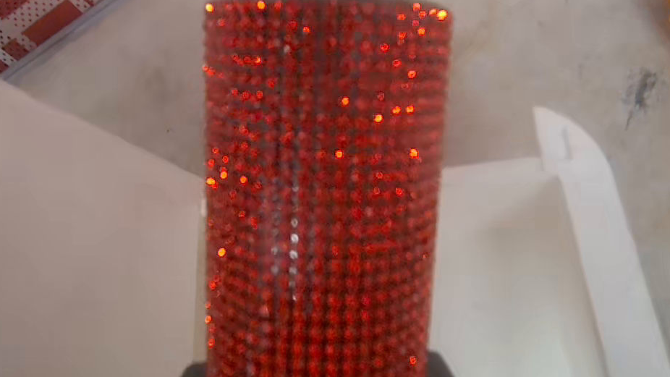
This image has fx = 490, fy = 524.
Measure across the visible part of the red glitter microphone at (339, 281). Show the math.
Real span ≈ 3.6 cm
Edge pixels: (207, 278), (431, 284)
Apparent span = sqrt((431 - 207)^2 + (284 - 278)^2) = 224 px
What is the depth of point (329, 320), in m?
0.072
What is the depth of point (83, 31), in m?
0.506
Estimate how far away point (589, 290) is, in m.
0.127
